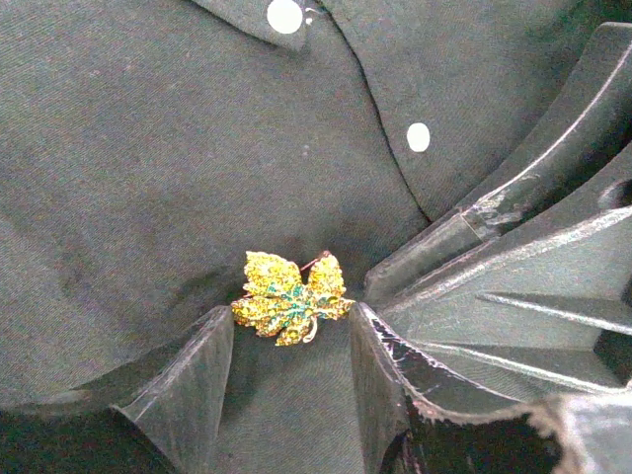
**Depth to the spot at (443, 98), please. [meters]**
0.172 meters.

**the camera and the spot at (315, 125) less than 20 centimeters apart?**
Yes.

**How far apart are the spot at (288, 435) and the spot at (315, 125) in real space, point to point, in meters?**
0.109 meters.

